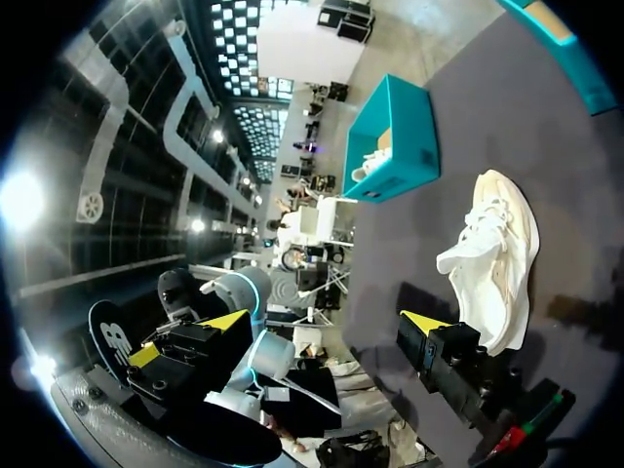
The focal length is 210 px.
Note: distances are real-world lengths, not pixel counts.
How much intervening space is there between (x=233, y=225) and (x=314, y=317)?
4.76 m

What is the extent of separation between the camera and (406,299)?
20.22 inches

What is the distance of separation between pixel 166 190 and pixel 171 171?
567mm

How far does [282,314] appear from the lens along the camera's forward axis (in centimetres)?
416.1

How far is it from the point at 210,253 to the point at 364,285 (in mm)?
7078

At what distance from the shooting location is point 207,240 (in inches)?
252.56

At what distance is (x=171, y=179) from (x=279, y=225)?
4179 millimetres

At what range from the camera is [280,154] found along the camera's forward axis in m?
6.55

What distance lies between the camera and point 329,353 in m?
3.58

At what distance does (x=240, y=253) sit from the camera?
21.687 feet

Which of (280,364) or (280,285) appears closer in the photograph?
(280,364)

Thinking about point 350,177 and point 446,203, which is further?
point 350,177

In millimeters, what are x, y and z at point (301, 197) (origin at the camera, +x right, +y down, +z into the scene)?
(-684, -1216, 5810)

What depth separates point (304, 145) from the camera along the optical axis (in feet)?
21.02

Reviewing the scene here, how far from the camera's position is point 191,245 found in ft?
19.80

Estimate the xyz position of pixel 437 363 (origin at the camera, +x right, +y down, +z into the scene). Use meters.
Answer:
(0.045, 0.050, 0.063)

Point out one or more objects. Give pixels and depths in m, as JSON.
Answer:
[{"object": "shoe", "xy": [492, 249], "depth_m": 0.173}]

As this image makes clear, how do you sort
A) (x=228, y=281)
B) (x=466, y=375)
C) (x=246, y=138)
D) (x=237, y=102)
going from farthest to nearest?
(x=246, y=138) > (x=237, y=102) > (x=228, y=281) > (x=466, y=375)
